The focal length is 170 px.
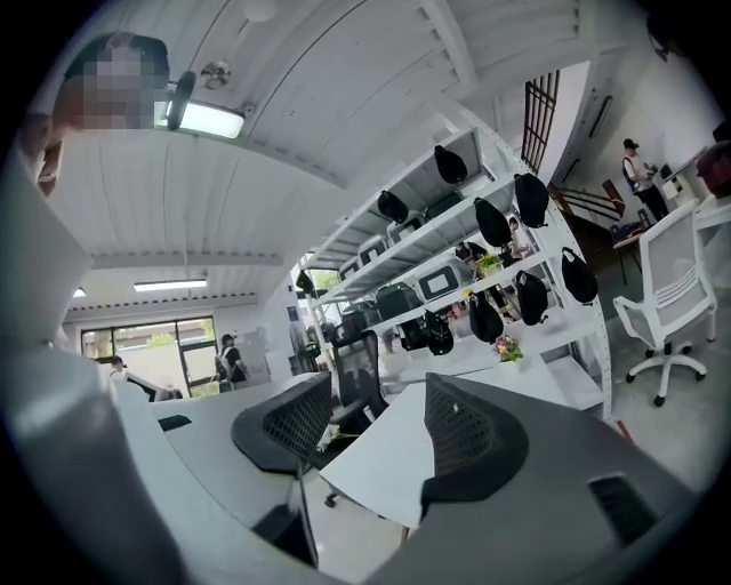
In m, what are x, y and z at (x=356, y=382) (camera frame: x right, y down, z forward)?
(-0.097, 0.616, 1.114)

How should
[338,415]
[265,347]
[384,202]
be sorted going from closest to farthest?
[338,415] < [384,202] < [265,347]

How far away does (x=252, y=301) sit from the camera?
4.131 m

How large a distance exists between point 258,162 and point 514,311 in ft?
11.583

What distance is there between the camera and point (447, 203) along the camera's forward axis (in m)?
1.010

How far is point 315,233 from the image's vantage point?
8.645 feet

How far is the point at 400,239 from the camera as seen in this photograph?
1196 millimetres

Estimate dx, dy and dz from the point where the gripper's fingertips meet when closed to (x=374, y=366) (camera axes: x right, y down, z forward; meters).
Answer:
(0.026, 0.405, 0.925)

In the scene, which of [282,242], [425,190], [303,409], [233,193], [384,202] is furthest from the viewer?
[282,242]

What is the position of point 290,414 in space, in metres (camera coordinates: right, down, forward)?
(-0.035, 0.052, 0.062)

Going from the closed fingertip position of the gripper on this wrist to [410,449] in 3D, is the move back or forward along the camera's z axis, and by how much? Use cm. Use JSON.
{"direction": "forward", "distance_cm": 27.4}

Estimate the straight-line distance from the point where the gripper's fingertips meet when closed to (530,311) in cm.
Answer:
86.2

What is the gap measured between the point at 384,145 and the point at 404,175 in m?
1.125

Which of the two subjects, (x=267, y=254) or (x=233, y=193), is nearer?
(x=233, y=193)

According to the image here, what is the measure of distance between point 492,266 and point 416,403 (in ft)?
3.394

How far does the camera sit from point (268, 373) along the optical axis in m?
3.433

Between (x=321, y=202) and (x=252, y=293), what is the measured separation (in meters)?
3.428

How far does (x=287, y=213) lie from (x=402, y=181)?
1870 millimetres

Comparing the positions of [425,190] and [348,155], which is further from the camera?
[348,155]

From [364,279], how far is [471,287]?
84.6cm

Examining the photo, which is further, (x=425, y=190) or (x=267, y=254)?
(x=267, y=254)

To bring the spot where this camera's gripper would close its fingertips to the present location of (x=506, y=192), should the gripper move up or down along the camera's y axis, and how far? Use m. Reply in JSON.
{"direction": "up", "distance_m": 0.630}

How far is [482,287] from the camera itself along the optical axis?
0.787 metres

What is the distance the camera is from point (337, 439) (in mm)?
844

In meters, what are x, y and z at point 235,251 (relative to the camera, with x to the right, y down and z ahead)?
(-2.291, -0.696, 2.459)

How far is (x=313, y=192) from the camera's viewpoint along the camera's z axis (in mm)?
2046

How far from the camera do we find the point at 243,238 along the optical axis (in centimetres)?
226.7
